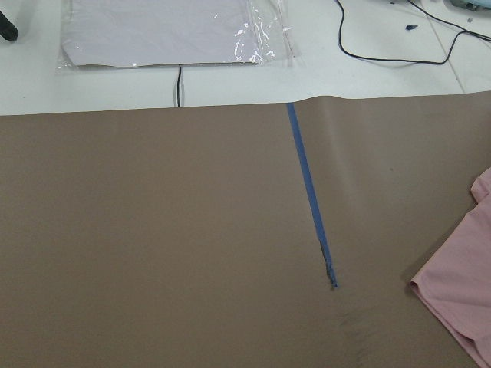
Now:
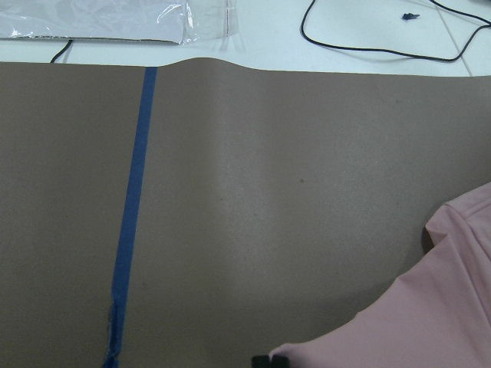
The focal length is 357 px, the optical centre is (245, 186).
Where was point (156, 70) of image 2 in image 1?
[293, 105]
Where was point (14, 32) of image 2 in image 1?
[136, 62]
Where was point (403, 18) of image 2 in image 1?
[407, 28]
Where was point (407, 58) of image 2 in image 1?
[414, 63]
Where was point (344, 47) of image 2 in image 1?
[371, 58]
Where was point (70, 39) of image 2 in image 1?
[180, 65]
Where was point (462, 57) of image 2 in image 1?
[448, 60]
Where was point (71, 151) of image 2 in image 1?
[268, 164]
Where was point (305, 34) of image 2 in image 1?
[343, 48]
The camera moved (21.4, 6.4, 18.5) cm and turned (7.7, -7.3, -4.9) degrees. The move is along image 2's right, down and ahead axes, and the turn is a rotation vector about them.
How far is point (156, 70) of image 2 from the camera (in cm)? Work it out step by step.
Match in image 1: (293, 105)
Lens distortion: small
Without the rotation = (293, 105) rotated by (-7.7, 7.3, 4.9) degrees = (344, 159)
Parallax in x = 344 - 156 = 188 px
Pixels from centre = 344 - 245 = 99 px
Depth = (focal length · move right - pixels from centre · move ahead) / parallax = (357 · 21.4 - 99 · 18.5) / 188 = (7639.8 - 1831.5) / 188 = 5808.3 / 188 = 30.9 cm
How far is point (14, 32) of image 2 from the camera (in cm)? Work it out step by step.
Match in image 1: (136, 62)
Lens distortion: small
Without the rotation = (136, 62) rotated by (-7.7, 7.3, 4.9) degrees = (195, 110)
Parallax in x = 195 - 14 = 181 px
Pixels from centre = 195 - 245 = -50 px
Depth = (focal length · move right - pixels from centre · move ahead) / parallax = (357 · 21.4 - (-50) · 18.5) / 181 = (7639.8 - (-925)) / 181 = 8564.8 / 181 = 47.3 cm
